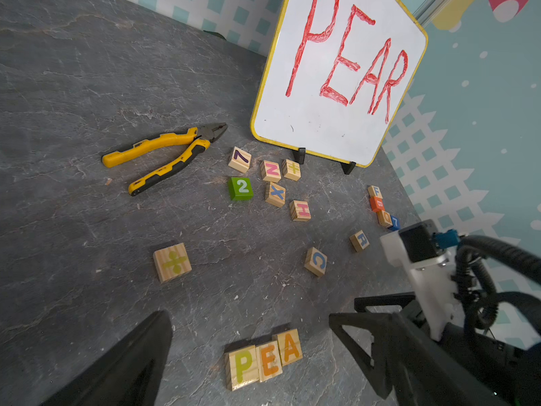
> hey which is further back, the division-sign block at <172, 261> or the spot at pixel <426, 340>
division-sign block at <172, 261>
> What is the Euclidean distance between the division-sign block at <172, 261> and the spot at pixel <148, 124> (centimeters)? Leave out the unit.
18
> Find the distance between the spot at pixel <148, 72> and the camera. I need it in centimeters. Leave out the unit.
34
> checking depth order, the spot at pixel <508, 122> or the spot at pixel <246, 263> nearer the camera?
spot at pixel <246, 263>
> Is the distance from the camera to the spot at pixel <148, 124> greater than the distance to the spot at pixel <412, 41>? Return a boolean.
false
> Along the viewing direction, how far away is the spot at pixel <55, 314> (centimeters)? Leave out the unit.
19
